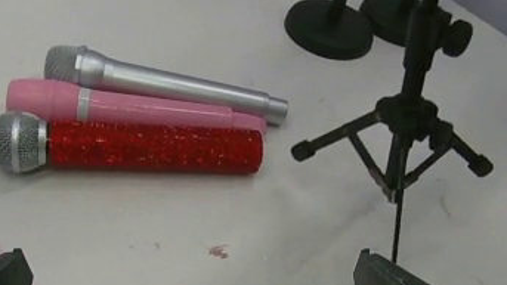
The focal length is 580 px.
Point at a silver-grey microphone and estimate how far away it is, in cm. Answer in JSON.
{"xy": [79, 64], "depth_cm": 52.9}
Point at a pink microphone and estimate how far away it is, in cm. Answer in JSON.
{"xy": [49, 99], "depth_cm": 49.9}
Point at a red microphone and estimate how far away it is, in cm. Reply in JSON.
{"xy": [22, 143], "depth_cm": 45.7}
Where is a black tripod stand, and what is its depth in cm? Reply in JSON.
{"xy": [410, 115], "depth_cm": 40.2}
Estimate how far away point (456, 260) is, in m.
0.509
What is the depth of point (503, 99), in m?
0.684
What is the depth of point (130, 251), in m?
0.458
